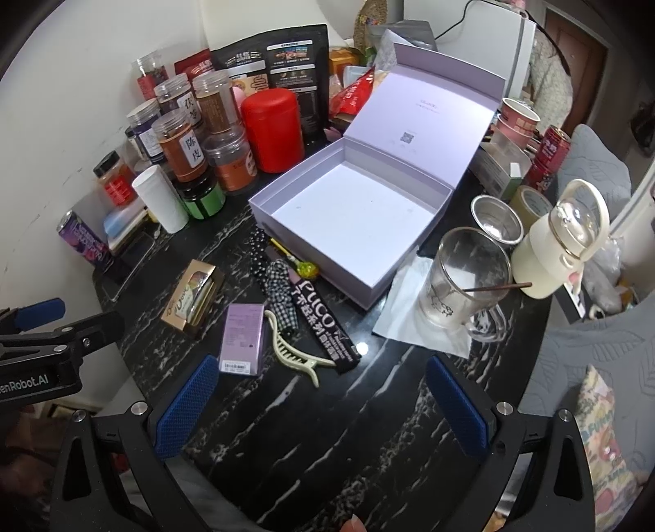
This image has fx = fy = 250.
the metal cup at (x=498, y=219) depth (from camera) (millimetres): 342
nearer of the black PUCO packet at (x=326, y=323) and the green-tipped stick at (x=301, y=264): black PUCO packet
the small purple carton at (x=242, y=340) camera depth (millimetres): 292
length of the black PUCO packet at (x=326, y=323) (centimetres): 12.3
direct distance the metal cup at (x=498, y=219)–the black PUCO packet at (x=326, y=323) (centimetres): 33.4
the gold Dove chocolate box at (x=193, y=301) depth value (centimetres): 30.0
